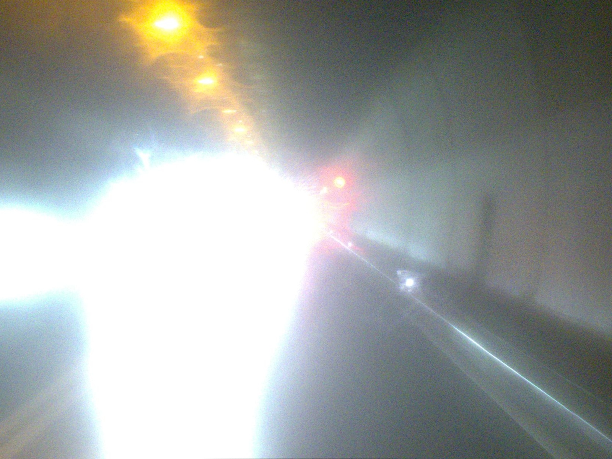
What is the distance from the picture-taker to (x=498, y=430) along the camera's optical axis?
9.58m

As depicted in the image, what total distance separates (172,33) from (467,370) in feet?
45.9

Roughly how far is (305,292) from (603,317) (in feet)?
63.7

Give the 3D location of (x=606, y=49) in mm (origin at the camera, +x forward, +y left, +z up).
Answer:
(13744, -3149, 1878)

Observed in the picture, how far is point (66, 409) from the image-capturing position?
32.7 ft

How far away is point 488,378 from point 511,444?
318cm

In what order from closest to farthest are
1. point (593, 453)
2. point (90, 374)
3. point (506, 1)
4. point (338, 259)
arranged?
point (593, 453) < point (90, 374) < point (506, 1) < point (338, 259)

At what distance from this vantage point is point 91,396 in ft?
35.0

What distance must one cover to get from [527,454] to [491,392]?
8.20 ft

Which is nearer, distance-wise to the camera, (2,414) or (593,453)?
(593,453)

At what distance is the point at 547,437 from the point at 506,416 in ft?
3.27

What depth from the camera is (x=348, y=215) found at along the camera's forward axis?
107ft

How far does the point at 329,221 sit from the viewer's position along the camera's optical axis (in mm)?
32717

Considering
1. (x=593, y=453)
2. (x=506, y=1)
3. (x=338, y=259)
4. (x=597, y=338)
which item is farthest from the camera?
(x=338, y=259)

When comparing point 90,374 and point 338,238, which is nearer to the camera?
point 90,374

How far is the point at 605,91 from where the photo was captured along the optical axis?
564 inches

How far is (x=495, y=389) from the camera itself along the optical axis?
1114 centimetres

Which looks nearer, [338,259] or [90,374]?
[90,374]

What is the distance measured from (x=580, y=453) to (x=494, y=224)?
1585cm

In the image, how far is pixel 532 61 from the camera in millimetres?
17848

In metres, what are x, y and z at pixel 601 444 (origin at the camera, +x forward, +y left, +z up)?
(7.98, -1.80, -1.30)

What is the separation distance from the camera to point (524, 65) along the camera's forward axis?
18258mm

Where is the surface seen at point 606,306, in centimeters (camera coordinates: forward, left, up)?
(1394, -320, -82)
